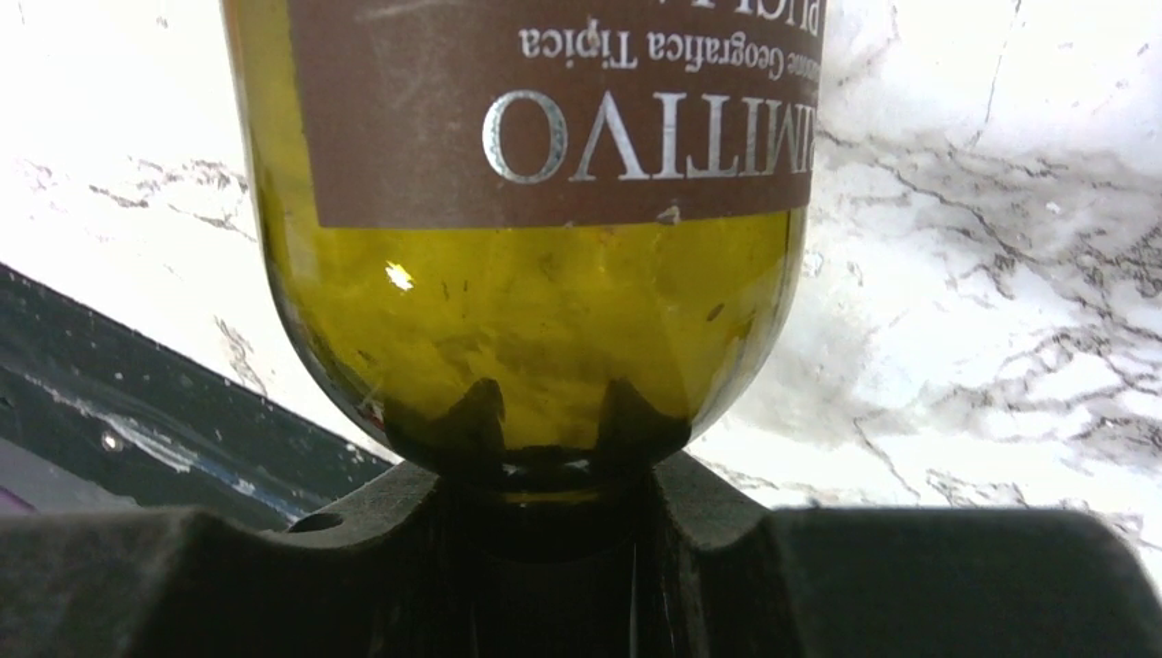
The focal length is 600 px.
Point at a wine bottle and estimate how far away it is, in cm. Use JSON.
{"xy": [530, 158], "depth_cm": 6.5}
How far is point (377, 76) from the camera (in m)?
0.063
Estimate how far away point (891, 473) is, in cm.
20.7
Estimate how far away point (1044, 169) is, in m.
0.157
